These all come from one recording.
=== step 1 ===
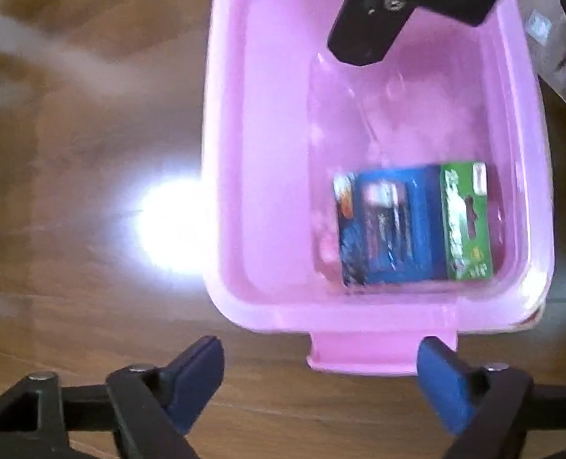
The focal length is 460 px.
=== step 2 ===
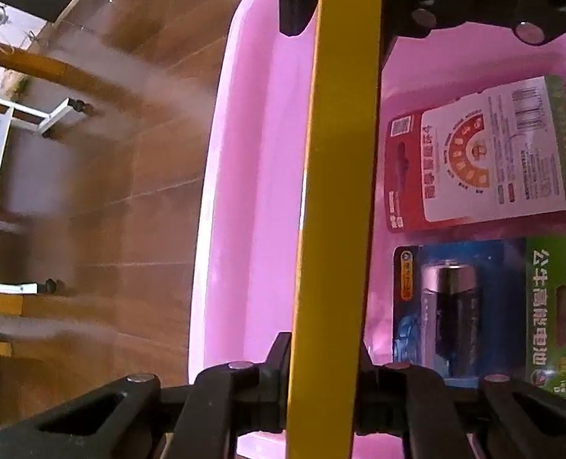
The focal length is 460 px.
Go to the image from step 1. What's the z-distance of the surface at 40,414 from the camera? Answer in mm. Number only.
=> 77
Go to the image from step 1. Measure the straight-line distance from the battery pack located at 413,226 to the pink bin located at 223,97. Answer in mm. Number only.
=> 150
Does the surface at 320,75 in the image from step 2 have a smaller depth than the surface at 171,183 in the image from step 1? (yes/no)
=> Yes
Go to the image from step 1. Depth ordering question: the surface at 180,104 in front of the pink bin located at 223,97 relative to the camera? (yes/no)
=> No
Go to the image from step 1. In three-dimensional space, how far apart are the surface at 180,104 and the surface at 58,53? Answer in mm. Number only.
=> 479
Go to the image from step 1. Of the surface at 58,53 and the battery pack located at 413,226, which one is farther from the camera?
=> surface at 58,53
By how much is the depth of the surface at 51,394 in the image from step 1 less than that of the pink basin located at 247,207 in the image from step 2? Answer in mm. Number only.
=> 150
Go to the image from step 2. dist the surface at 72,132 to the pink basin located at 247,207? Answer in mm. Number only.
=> 1319
